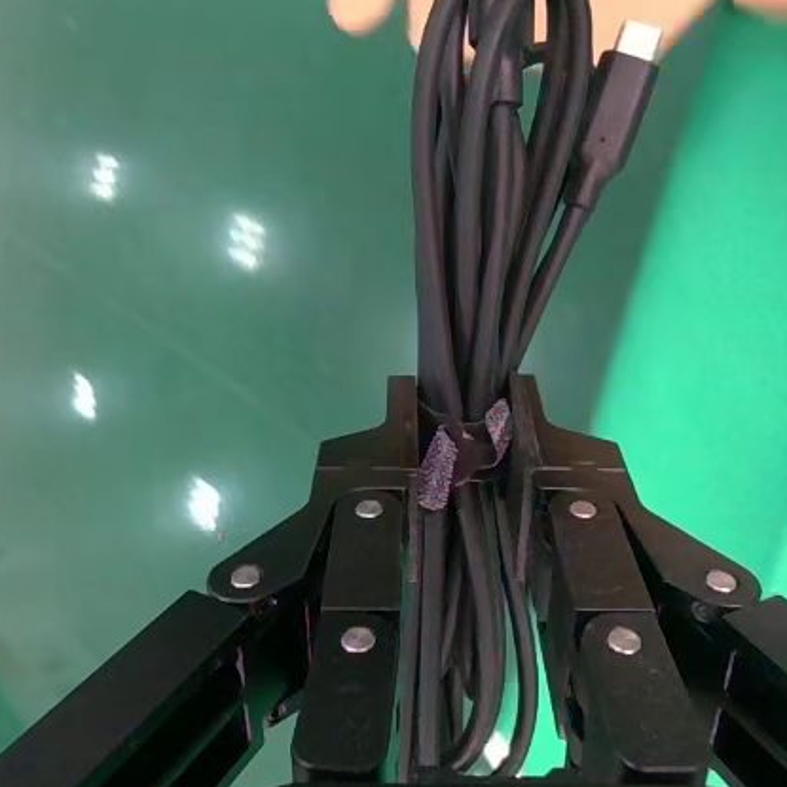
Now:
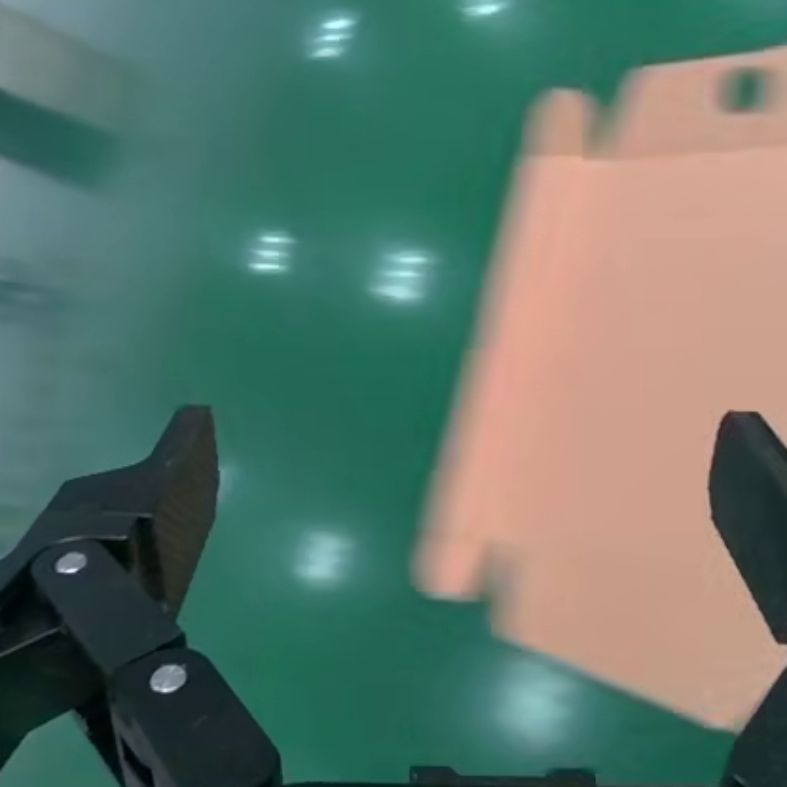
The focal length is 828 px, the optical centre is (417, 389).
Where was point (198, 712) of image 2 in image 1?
on the gripper
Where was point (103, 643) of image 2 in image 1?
on the gripper
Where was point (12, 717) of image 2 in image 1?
on the gripper
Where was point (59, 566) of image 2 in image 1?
on the gripper
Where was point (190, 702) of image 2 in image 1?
on the gripper
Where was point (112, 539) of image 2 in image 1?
on the gripper
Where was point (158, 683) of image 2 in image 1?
on the gripper
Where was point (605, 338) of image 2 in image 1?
out of view
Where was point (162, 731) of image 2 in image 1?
on the gripper
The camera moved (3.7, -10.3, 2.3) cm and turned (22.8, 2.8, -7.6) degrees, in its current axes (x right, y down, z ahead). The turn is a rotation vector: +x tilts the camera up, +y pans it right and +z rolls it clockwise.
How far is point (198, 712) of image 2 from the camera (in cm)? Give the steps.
In image 1: it moves with the camera, so can't triangulate
Depth by eye ≈ 8.4 cm
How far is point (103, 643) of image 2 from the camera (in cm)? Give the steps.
In image 1: it moves with the camera, so can't triangulate
Depth by eye ≈ 9.3 cm
